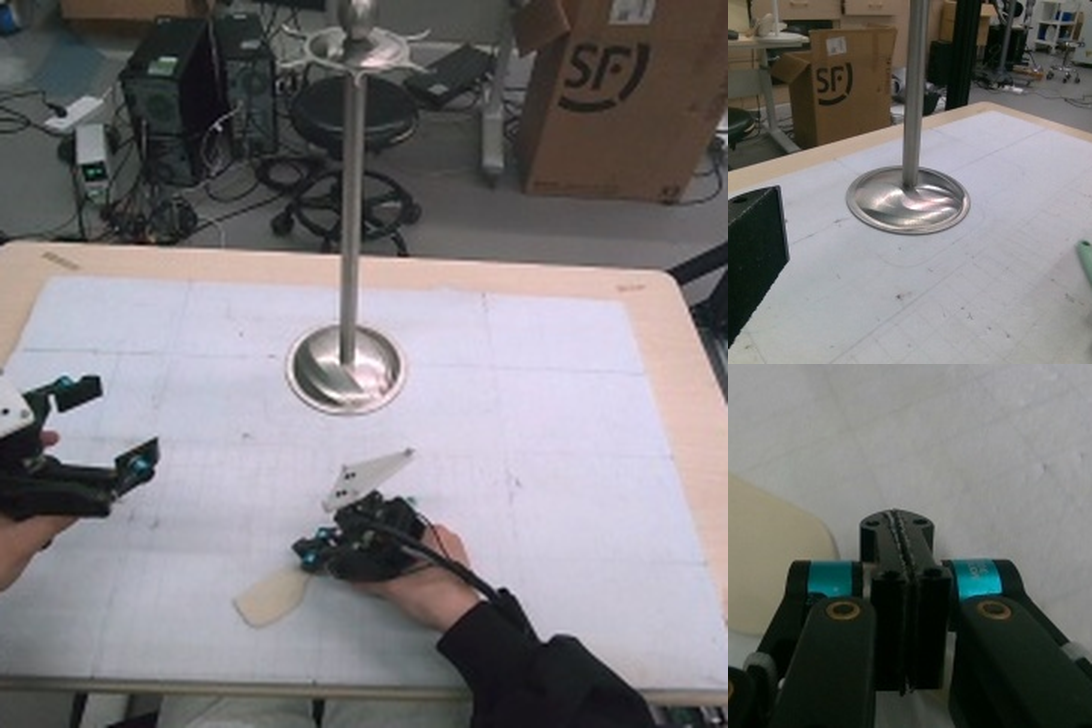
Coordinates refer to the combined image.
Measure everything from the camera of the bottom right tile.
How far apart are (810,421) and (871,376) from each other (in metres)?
0.03

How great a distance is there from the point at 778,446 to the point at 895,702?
9.7 centimetres

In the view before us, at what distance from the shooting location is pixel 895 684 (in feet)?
0.26

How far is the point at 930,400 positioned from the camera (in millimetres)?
141

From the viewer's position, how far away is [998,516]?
0.12 m

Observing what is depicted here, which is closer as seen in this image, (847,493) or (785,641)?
(785,641)

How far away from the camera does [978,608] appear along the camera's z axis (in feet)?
0.24

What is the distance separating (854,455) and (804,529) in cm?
3.1

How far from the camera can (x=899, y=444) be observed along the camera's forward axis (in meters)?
0.13

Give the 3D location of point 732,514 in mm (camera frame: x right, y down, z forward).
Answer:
(-59, -10, 126)

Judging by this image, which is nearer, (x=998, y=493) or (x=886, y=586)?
(x=886, y=586)

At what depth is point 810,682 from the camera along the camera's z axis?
0.172 feet

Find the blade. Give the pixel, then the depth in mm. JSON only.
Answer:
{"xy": [738, 551], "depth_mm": 119}

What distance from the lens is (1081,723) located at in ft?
0.17

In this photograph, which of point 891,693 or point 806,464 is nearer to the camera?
point 891,693

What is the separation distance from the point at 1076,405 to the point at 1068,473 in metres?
0.03

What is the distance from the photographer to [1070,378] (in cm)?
14.0

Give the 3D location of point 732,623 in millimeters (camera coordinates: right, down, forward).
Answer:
(-50, 22, 109)
